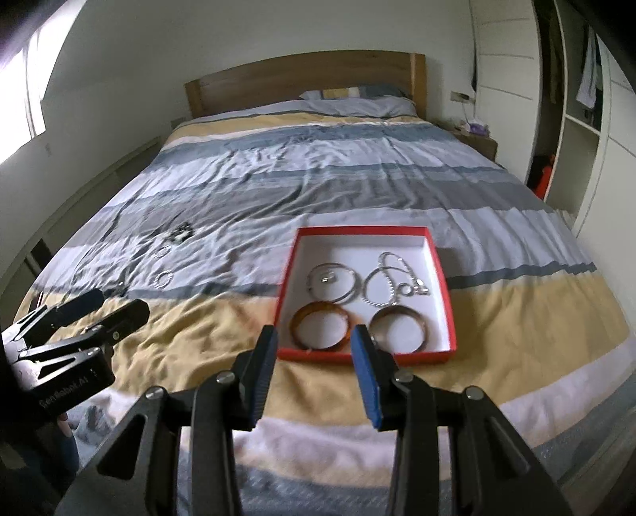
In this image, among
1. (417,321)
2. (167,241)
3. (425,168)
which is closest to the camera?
(417,321)

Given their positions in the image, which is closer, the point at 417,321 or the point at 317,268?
the point at 417,321

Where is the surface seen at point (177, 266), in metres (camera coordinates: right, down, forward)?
(-0.256, -0.002, 0.404)

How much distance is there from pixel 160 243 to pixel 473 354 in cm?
60.6

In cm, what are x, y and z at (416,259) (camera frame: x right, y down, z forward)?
(15.7, -1.2, 35.2)

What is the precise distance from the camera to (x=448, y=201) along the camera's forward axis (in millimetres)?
460

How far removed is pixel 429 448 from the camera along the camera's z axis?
0.04 meters

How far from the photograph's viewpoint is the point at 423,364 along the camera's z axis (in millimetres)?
235

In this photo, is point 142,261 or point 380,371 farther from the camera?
point 142,261

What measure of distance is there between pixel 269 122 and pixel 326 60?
27.92 inches

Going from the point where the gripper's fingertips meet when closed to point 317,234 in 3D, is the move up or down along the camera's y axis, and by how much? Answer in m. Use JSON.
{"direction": "up", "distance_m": 0.088}

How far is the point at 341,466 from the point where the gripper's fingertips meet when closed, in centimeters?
14.8

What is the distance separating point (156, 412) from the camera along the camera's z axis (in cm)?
5.4

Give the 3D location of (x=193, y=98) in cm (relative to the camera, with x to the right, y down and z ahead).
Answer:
(-97.1, -135.6, 143.2)

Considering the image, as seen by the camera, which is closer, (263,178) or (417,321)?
(417,321)

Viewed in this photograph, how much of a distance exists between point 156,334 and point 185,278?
0.384ft

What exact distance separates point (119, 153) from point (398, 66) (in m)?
2.18

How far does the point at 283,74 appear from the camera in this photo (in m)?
1.34

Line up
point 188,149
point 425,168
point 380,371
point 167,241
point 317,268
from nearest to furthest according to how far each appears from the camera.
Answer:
point 380,371 < point 317,268 < point 167,241 < point 425,168 < point 188,149

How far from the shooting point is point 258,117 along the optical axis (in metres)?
1.26

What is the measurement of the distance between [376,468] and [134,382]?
11.88 inches

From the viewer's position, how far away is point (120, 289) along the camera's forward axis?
0.38 m

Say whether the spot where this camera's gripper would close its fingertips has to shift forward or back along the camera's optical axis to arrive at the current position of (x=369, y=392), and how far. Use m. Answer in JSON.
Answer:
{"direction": "back", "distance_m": 0.052}

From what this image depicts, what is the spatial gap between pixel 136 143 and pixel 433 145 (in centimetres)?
212.3

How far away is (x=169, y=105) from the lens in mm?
1482

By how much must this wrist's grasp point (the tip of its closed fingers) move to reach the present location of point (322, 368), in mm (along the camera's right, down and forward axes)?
(7, 75, 124)

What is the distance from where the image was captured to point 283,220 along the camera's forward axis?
46.7 cm
